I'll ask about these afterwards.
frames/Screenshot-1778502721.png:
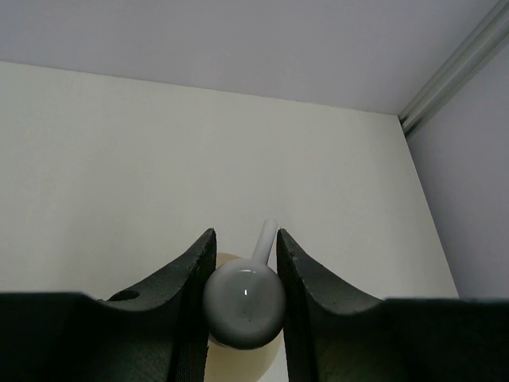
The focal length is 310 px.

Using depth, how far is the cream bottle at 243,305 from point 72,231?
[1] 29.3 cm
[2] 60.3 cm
1
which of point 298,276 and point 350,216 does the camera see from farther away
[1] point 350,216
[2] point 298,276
1
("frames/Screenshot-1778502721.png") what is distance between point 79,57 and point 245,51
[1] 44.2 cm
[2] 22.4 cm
2
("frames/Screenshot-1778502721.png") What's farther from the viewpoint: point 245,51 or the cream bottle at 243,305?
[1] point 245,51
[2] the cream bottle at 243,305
1
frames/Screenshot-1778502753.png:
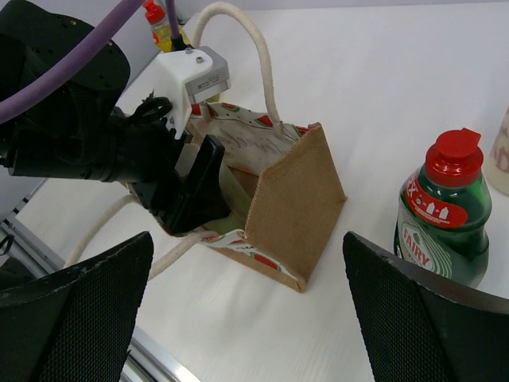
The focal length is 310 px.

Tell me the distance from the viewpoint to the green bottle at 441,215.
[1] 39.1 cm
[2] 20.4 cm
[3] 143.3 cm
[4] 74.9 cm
2
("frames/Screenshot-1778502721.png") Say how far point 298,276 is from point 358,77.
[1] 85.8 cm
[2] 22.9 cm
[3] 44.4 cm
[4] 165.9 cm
3
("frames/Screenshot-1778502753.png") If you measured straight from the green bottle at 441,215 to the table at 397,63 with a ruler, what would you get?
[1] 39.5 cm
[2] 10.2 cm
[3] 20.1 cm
1
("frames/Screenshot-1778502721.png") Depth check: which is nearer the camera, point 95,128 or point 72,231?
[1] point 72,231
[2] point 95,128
1
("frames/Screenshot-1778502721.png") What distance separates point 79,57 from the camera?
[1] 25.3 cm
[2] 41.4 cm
2
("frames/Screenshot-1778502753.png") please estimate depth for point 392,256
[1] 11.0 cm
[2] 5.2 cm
1
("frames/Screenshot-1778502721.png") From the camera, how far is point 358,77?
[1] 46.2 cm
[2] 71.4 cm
1
